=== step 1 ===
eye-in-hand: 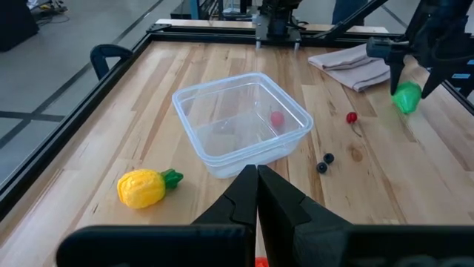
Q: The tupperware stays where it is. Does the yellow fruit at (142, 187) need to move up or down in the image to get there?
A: up
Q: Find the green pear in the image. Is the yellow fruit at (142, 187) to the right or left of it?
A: left
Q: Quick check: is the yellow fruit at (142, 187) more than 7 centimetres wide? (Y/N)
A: N
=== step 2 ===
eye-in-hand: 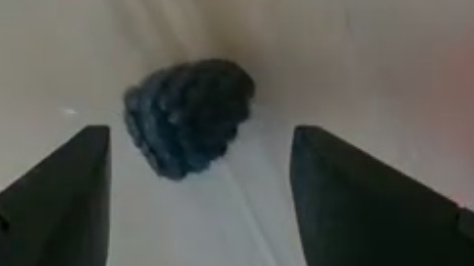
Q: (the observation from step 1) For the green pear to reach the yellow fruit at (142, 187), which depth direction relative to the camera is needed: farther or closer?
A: closer
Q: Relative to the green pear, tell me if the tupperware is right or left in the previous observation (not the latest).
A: left
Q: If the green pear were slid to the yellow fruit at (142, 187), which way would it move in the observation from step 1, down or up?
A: down
